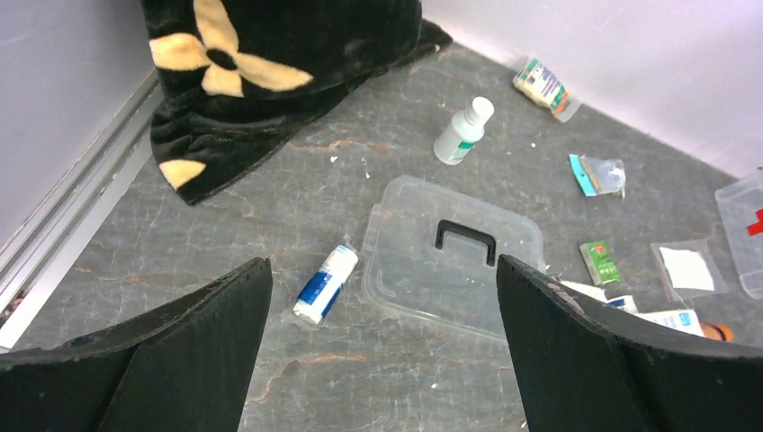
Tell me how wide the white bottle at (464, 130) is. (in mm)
~42 mm

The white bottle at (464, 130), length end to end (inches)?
~4.0 in

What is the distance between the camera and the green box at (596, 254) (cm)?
~53.3 cm

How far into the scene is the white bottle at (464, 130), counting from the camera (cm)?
~48.5 cm

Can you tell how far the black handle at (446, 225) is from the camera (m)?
~0.470 m

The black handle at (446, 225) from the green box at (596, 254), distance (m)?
~0.230 m

